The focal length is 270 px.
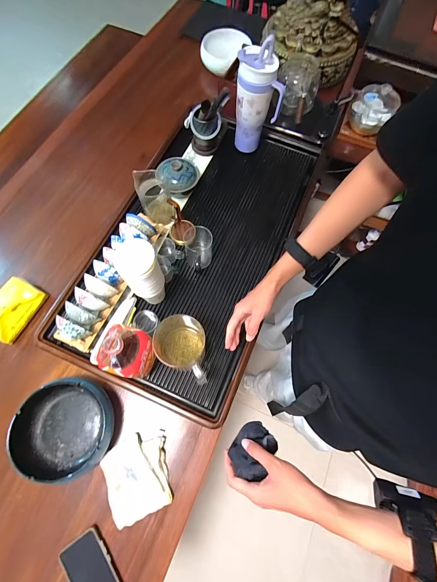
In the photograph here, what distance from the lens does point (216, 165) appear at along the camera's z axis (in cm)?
85.6

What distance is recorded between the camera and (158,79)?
3.588 feet

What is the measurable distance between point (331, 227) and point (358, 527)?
403 mm

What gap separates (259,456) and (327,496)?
0.311ft

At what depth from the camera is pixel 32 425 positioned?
1.977 ft

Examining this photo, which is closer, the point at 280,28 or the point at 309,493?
the point at 309,493

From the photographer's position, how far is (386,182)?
374 mm

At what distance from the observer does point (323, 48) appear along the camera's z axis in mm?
936

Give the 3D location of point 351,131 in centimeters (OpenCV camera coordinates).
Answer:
(54.9, -65.6, 109.7)

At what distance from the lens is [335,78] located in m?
1.017

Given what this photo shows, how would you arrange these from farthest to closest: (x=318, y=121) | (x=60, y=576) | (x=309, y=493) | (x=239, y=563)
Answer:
(x=239, y=563), (x=318, y=121), (x=60, y=576), (x=309, y=493)

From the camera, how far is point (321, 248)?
46.2cm

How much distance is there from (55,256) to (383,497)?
3.138ft

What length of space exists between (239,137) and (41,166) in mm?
720

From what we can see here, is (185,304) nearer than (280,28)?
Yes

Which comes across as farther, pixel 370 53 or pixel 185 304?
pixel 370 53

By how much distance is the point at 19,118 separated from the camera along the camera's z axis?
5.732 ft

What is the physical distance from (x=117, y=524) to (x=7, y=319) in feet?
1.705

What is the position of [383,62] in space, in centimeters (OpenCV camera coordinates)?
(72.5, -100.4, 117.2)

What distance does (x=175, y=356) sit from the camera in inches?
24.80

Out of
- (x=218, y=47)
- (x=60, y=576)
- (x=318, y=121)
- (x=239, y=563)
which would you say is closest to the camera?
(x=60, y=576)

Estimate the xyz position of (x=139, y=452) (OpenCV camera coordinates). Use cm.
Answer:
(-17.6, 36.1, 59.7)

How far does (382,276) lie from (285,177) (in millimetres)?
589
